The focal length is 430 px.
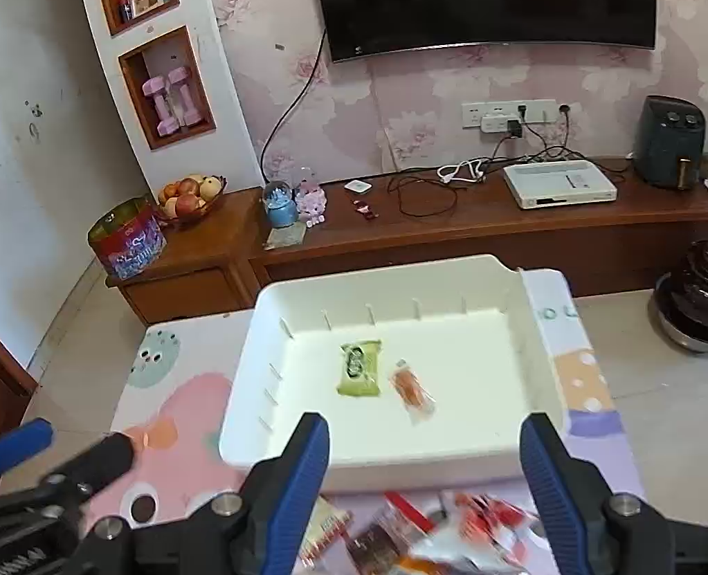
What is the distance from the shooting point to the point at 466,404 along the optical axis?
41.8cm

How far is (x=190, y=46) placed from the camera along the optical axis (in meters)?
1.094

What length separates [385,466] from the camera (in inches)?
12.49

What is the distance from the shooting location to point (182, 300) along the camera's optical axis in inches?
48.78

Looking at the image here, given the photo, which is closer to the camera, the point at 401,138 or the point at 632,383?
the point at 632,383

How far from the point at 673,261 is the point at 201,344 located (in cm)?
142.5

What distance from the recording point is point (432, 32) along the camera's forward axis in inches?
42.36

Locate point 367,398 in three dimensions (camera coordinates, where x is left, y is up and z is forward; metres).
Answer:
(-0.014, -0.122, 0.454)

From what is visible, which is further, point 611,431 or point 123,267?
point 123,267

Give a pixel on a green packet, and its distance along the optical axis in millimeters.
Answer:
[360,369], 466 millimeters

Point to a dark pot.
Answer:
(706,295)

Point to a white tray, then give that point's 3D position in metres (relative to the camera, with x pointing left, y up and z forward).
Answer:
(257,423), at (0.106, -0.141, 0.425)

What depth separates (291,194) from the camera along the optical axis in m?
1.333

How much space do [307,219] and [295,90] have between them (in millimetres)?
441

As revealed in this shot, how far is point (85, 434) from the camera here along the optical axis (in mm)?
1358

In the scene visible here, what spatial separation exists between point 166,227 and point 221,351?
36.16 inches

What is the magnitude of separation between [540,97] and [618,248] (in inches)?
22.30

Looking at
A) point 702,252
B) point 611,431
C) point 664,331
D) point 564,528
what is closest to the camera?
point 564,528

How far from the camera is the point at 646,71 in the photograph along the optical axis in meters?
1.069

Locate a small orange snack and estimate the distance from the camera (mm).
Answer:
(412,390), 436 mm

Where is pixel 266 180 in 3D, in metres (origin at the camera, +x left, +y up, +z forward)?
(0.329, 0.391, 1.512)
